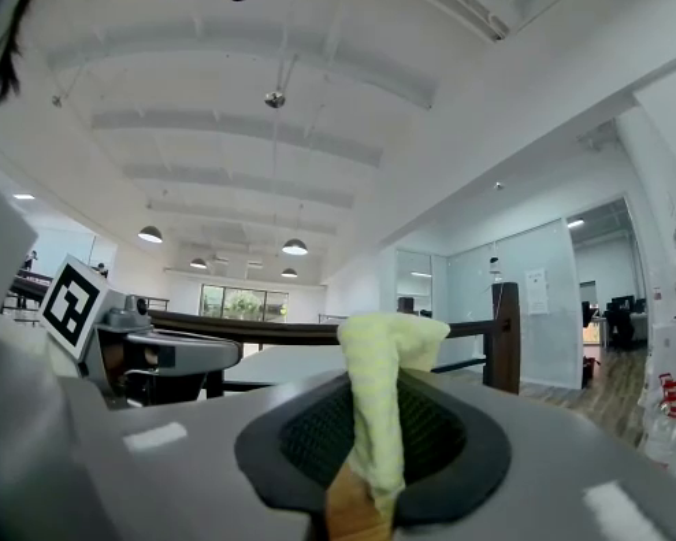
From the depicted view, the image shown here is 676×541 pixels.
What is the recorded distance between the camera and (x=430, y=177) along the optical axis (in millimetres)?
2052

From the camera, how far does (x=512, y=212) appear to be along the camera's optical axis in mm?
2641

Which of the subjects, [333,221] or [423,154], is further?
[333,221]

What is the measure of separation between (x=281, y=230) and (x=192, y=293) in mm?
3673

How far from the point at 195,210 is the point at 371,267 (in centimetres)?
467.6

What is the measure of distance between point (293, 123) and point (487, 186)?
115.89 inches

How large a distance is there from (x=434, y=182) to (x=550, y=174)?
2156 mm

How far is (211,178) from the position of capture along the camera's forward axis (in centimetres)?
396.0

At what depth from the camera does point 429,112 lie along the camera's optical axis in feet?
6.88

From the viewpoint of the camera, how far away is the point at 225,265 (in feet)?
21.13

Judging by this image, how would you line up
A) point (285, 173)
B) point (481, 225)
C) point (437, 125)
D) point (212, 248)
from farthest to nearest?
1. point (212, 248)
2. point (285, 173)
3. point (481, 225)
4. point (437, 125)

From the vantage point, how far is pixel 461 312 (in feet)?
12.16

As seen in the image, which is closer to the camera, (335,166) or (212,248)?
(335,166)

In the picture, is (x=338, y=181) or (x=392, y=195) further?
(x=338, y=181)

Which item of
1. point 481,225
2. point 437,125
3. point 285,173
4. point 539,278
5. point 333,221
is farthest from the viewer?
point 333,221

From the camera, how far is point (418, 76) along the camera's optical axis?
70.96 inches

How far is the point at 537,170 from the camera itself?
7.026ft

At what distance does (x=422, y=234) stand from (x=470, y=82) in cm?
303.1

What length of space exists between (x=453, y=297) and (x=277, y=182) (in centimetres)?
452.4

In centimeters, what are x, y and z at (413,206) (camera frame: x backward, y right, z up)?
(-235.0, 91.6, 79.6)

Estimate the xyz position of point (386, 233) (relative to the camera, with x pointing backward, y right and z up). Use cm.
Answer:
(-299.1, 71.6, 55.4)

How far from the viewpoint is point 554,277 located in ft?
6.53

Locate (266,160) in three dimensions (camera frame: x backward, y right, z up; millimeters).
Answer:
(-3628, -1407, 2040)
